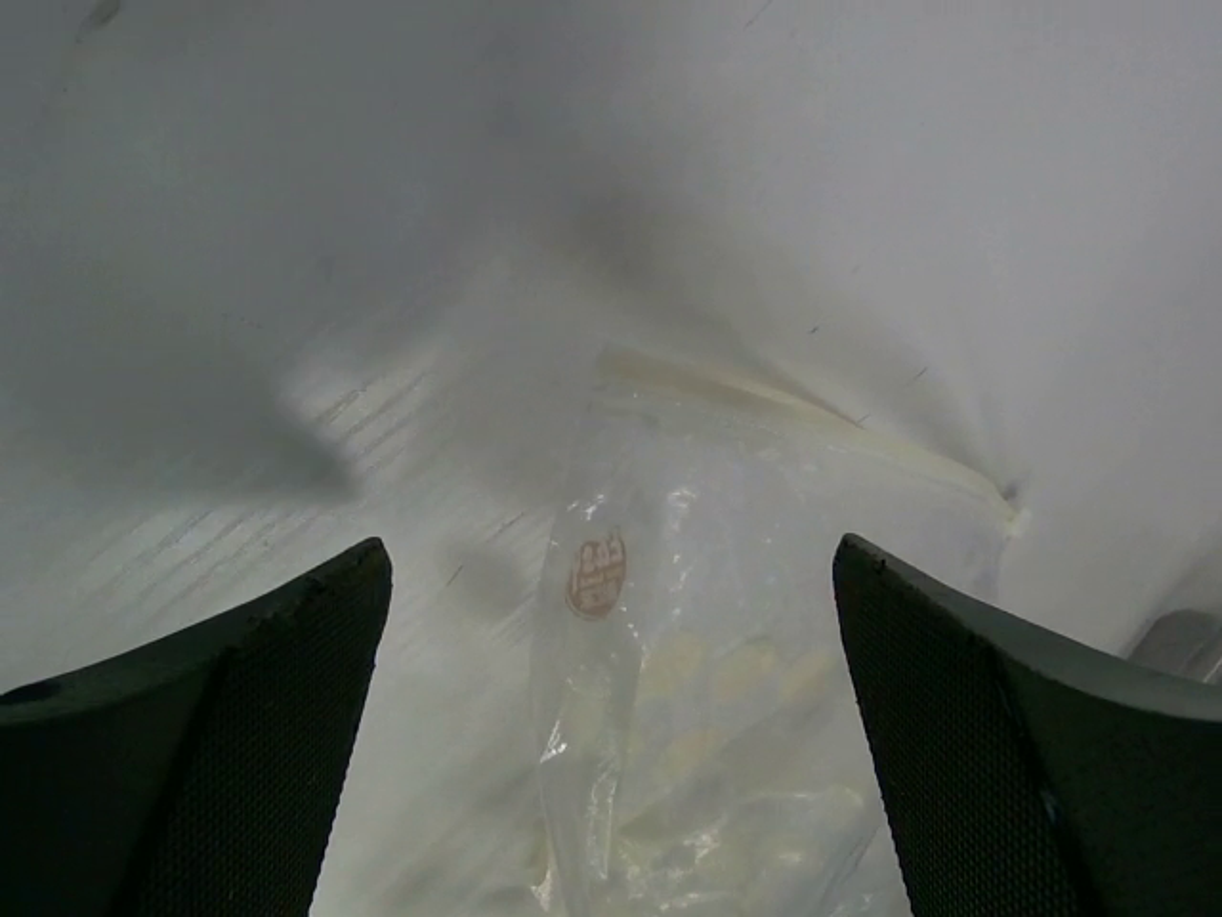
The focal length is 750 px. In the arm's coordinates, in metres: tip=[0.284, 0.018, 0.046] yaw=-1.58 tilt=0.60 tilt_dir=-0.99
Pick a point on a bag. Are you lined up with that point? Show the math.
Bag: at (707, 774)
Spot straight below the gripper: (532, 467)
Gap right in the image ≈ 0.068 m
Gap up in the image ≈ -0.172 m
Image right, in the arm's axes = (cos(yaw), sin(yaw)) = (cos(-1.58), sin(-1.58)) = (-0.009, -1.000)
Image up, in the arm's axes = (-sin(yaw), cos(yaw)) = (1.000, -0.009)
Move = gap right × image right + gap up × image up = 0.068 × (-0.009, -1.000) + (-0.172) × (1.000, -0.009) = (-0.173, -0.066) m
Target = tip + move = (0.284, 0.018) + (-0.173, -0.066) = (0.111, -0.048) m
Length of the move = √((-0.173)² + (-0.066)²) = 0.185 m
Lined up (within 0.02 m)? 0.185 ≥ 0.02, so no
